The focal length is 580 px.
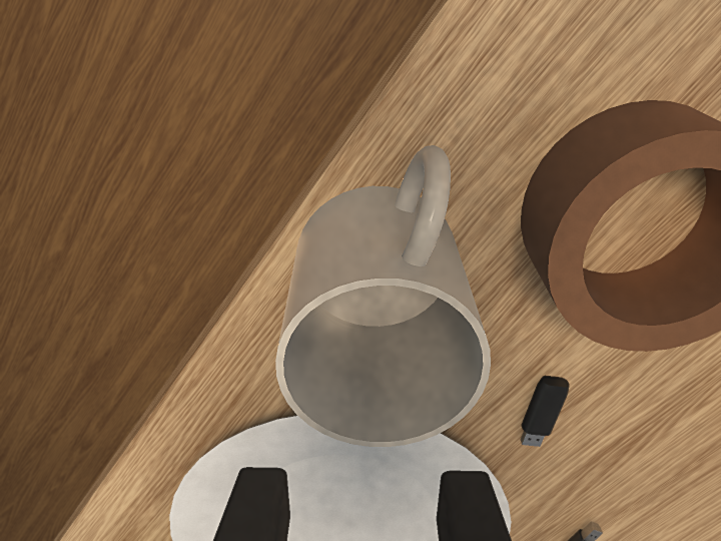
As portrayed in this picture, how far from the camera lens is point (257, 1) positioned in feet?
3.105

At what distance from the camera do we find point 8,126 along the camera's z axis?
104.6 cm

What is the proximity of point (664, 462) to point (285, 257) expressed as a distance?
0.284 metres

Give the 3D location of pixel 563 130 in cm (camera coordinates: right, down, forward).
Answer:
(9.4, -6.5, 26.9)

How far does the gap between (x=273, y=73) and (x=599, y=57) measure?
0.831 meters

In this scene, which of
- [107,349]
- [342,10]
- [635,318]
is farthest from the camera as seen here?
[107,349]

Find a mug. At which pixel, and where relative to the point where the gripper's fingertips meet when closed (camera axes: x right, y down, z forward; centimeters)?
(383, 335), offset (1.2, -1.3, 19.0)

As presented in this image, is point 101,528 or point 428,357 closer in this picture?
point 428,357

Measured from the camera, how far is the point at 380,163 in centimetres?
27.6

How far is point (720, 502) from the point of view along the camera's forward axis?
399mm

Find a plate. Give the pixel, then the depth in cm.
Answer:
(328,484), 38.1 cm

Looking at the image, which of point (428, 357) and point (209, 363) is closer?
point (428, 357)

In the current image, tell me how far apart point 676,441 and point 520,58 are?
10.57 inches

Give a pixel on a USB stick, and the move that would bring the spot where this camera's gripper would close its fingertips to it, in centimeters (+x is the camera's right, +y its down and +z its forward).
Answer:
[544, 409], offset (10.8, 3.5, 22.0)

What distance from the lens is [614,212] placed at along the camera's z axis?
0.290m

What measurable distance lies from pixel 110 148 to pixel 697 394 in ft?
3.363

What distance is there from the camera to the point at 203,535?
1.290 feet

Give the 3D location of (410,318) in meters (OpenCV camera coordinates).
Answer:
(0.027, 0.026, 0.316)

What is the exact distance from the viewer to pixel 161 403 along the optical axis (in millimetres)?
351

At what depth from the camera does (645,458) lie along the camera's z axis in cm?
37.7
